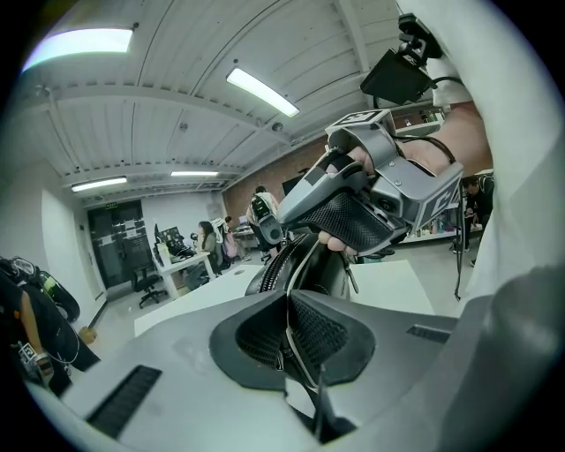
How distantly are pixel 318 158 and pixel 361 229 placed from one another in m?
3.155

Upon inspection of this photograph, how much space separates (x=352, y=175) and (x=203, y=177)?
4.647m

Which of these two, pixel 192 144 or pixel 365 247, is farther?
pixel 192 144

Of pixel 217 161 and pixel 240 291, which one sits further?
pixel 217 161

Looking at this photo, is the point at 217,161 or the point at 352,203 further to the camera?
the point at 217,161

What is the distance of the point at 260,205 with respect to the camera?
6.689 feet

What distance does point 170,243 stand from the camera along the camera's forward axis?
1.263 m

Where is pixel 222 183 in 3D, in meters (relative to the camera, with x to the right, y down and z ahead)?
(-2.315, -1.602, 4.550)

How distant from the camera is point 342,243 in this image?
0.137 metres

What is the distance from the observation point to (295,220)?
14.6 centimetres

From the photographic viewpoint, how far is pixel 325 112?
217.5cm

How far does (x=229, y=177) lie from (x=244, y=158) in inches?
43.63

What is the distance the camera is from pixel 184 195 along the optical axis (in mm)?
3730

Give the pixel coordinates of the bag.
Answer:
[313, 264]

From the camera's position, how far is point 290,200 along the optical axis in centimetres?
14.2

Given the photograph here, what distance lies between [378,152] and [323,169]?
53 mm

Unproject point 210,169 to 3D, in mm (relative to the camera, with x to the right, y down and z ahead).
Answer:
(-2081, -1571, 3267)

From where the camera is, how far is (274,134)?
2.450 meters
